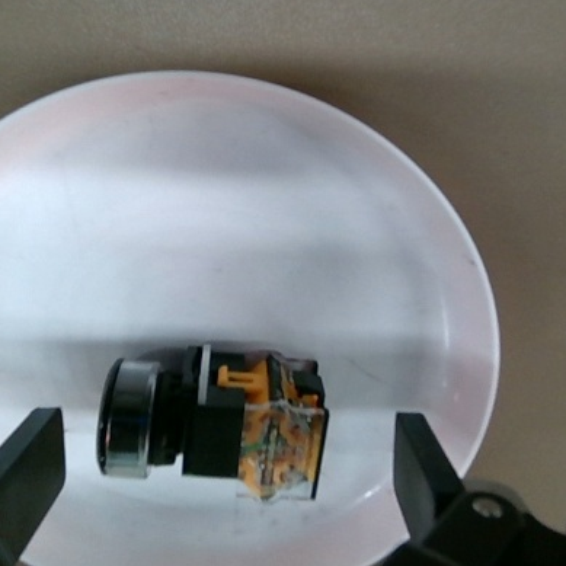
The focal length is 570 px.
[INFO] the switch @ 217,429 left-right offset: 5 mm to the left
